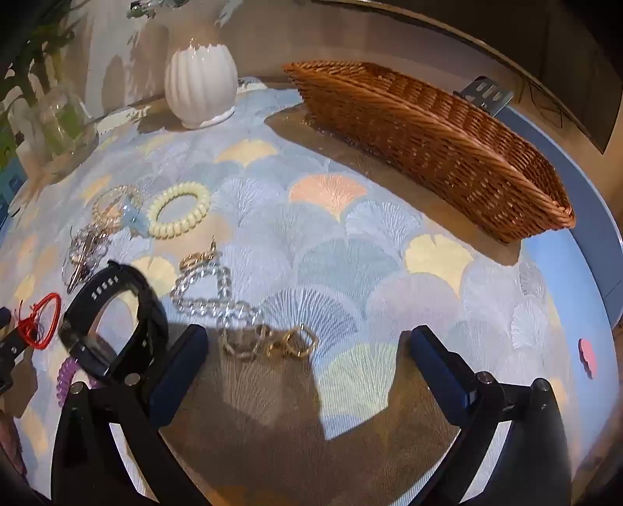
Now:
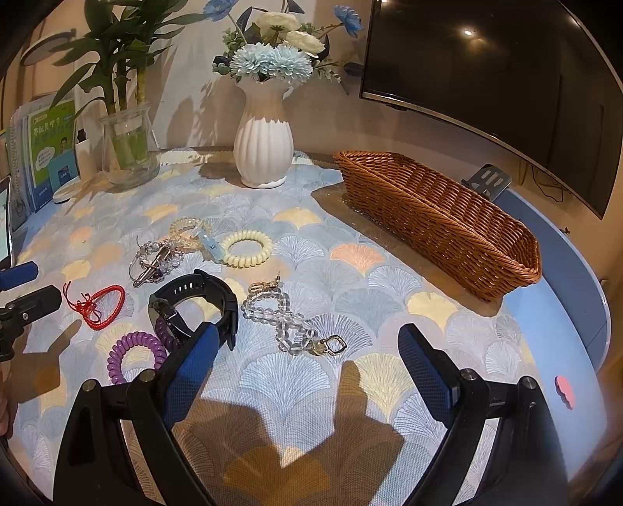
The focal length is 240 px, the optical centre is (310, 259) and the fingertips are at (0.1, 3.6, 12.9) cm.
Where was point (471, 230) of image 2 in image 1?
[487, 148]
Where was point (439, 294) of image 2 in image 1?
[447, 236]
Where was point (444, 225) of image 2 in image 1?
[448, 141]
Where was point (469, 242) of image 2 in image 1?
[485, 165]
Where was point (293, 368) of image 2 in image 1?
[244, 385]
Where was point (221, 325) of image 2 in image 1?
[136, 339]
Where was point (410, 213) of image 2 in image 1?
[396, 126]
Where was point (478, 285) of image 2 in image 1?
[496, 223]
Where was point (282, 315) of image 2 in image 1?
[220, 306]
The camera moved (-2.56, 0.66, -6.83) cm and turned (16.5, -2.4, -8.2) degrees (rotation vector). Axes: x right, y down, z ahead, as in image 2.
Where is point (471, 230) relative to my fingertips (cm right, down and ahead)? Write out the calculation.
Match in image 1: (487, 148)
Lens distortion: too large to triangulate
Estimated depth ≈ 18.3 cm
Right of the camera ≈ 14.8 cm
Down from the camera ≈ -2.7 cm
From the fingertips = (right, down, depth) - fingertips = (14.8, -2.7, 18.3) - (0.1, 3.6, 12.9) = (14.7, -6.3, 5.4) cm
Is that point where the fingertips would close? no
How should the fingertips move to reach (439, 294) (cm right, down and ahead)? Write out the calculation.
Match in image 1: (447, 236)
Lens distortion: too large to triangulate
Estimated depth ≈ 21.3 cm
Right of the camera ≈ 12.9 cm
Down from the camera ≈ 3.5 cm
From the fingertips = (right, down, depth) - fingertips = (12.9, 3.5, 21.3) - (0.1, 3.6, 12.9) = (12.8, -0.1, 8.4) cm
Is that point where the fingertips would close? no
